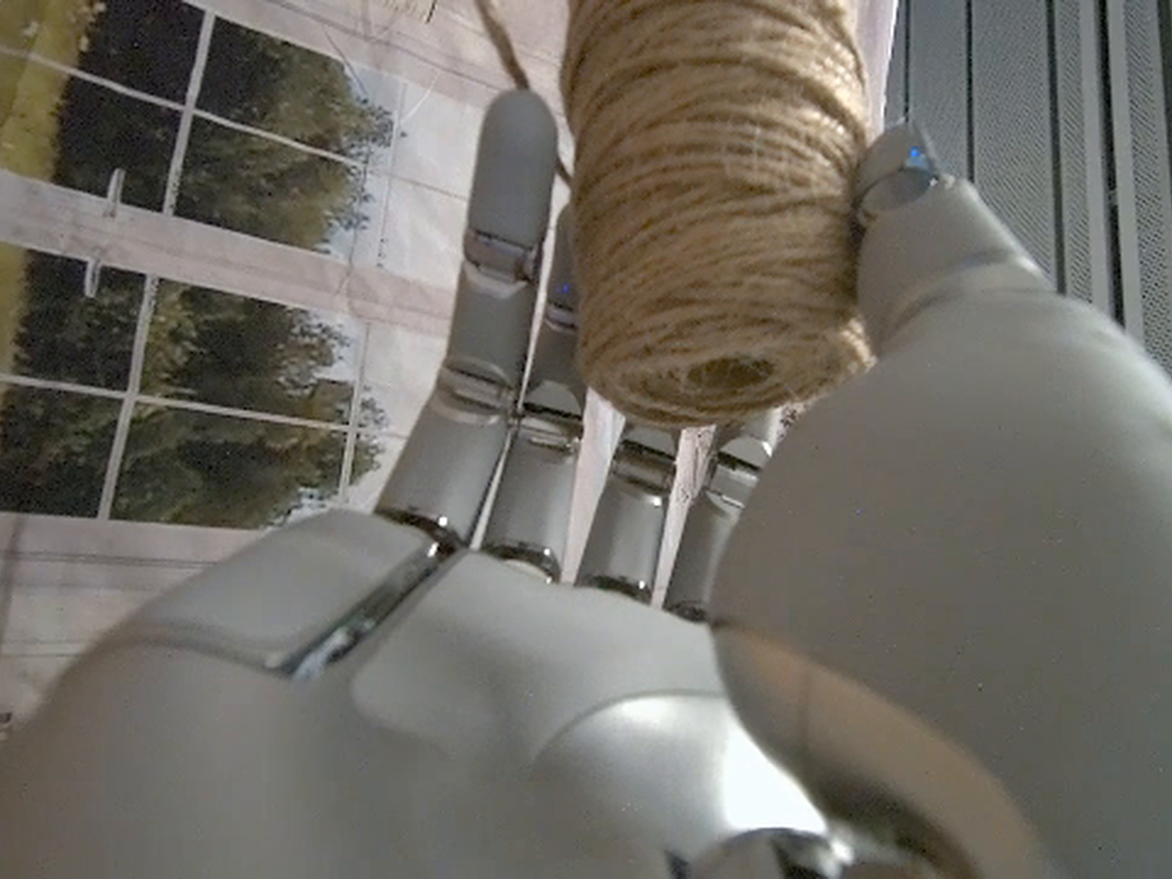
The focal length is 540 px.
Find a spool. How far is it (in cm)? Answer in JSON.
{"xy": [714, 196], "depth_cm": 9.1}
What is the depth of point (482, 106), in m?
0.47
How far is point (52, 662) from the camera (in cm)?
32.9
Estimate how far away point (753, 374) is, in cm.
10.1
